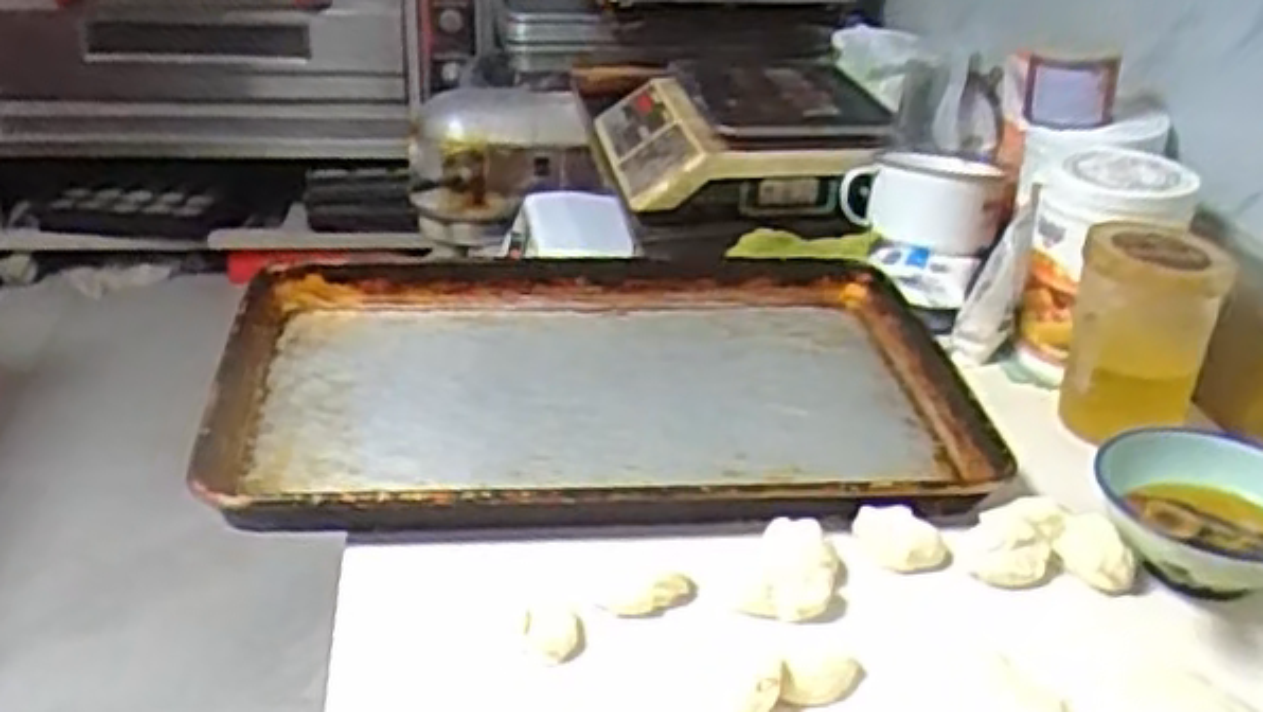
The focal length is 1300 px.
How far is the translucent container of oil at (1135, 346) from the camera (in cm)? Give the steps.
Endpoints: (1134, 221), (1096, 445)
Actual size ≈ 18.3 cm
Size in pixels = √((1134 − 1096)² + (445 − 221)²) = 227 px
Depth = focal length × actual size ÷ size in pixels = 1300 × 18.3 ÷ 227 = 104.8 cm
